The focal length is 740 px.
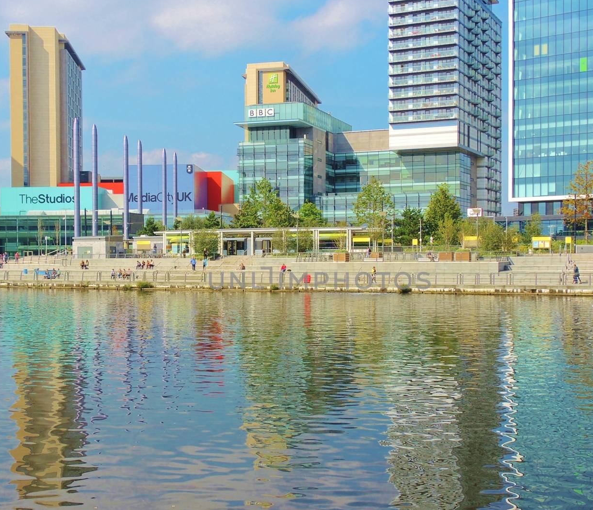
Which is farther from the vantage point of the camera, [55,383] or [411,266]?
[411,266]

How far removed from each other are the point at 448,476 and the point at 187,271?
68197mm

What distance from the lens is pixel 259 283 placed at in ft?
234

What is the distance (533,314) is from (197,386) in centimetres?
2886

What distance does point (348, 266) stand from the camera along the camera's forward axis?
2938 inches

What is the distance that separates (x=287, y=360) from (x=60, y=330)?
48.4 feet

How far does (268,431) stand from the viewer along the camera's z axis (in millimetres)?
15283

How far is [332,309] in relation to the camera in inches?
1887

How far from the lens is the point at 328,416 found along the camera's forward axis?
54.2 feet

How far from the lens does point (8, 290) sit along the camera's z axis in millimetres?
73021

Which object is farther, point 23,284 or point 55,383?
point 23,284

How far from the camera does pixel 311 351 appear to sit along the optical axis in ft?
90.1

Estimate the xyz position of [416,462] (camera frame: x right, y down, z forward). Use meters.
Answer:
(2.13, 3.67, 12.98)

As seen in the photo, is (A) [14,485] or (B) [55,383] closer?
(A) [14,485]

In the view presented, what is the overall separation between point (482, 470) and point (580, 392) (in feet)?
26.6

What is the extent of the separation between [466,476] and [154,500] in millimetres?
5078

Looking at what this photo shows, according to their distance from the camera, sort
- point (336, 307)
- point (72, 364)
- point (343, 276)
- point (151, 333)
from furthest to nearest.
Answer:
point (343, 276)
point (336, 307)
point (151, 333)
point (72, 364)

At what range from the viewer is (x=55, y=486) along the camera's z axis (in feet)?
39.0

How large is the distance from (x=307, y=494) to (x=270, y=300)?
47.1 meters

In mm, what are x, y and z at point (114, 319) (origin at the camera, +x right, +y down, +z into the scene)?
(-10004, 3586, 41090)

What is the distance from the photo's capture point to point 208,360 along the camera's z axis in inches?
1005

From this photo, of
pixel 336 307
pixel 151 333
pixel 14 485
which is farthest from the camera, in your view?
pixel 336 307

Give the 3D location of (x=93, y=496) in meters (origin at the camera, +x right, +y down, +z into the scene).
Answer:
(-3.13, 3.72, 11.41)
